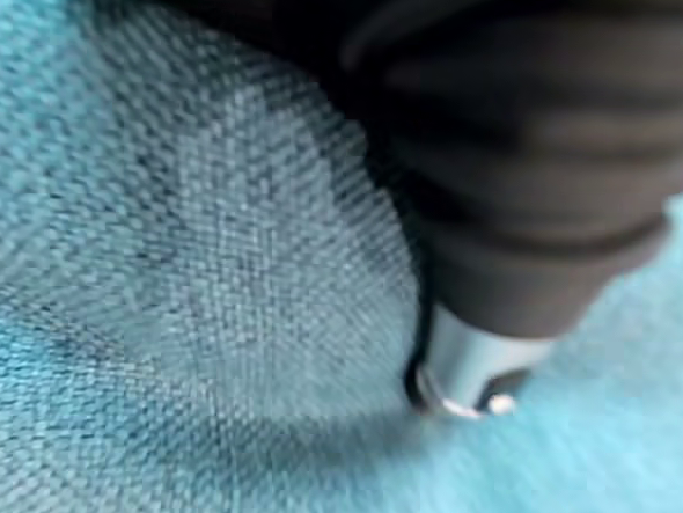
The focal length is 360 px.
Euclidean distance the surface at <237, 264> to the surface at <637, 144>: 66 mm
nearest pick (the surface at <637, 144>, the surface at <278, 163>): The surface at <637, 144>
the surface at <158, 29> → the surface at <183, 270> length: 42 mm
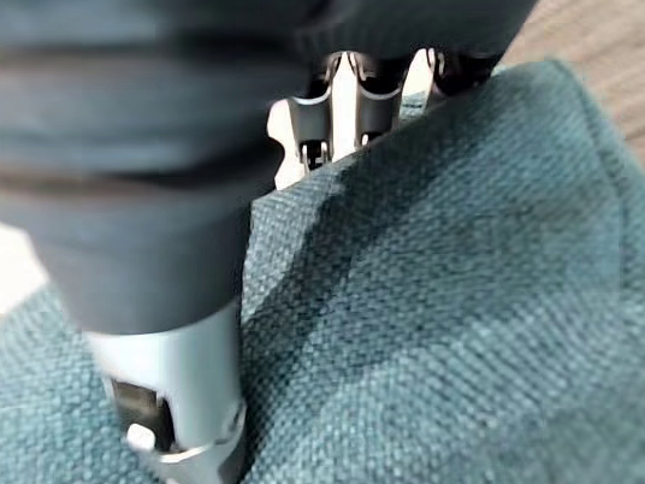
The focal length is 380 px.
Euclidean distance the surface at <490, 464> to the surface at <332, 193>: 69 mm
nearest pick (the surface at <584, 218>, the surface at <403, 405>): The surface at <403, 405>
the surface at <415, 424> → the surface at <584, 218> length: 65 mm
